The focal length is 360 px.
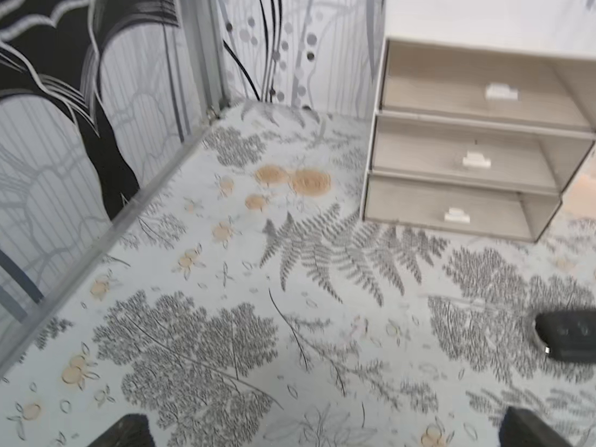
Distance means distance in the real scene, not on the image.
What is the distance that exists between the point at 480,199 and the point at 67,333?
31.3 cm

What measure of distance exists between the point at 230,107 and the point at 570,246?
0.405m

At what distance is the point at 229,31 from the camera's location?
17.71 inches

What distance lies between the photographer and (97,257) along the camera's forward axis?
301 millimetres

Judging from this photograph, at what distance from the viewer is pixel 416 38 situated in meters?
0.219

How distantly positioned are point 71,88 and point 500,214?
0.367 m

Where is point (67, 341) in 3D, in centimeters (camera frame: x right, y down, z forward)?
(-15.1, 7.3, 25.2)

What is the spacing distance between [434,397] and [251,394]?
4.45 inches

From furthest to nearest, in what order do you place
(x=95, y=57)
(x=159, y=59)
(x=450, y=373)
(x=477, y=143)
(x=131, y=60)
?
(x=159, y=59)
(x=131, y=60)
(x=95, y=57)
(x=477, y=143)
(x=450, y=373)

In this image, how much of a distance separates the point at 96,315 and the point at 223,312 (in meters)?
0.088

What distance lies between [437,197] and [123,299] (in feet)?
0.821

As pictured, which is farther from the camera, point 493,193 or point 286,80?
point 286,80

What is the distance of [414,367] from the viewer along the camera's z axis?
0.774 feet

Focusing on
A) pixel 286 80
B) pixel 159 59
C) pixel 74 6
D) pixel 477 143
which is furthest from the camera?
pixel 286 80

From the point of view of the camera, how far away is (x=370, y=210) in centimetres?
31.5

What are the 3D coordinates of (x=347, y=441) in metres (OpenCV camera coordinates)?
(0.029, 0.116, 0.208)

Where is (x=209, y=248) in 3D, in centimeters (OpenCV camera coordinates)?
(-7.1, 2.0, 30.4)

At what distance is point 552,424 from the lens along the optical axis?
21.1cm

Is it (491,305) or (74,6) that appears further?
(74,6)

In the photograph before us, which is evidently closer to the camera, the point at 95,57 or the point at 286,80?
the point at 95,57

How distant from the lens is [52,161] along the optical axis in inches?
12.30

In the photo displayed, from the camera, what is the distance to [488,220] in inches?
11.62

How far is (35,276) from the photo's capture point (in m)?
0.320
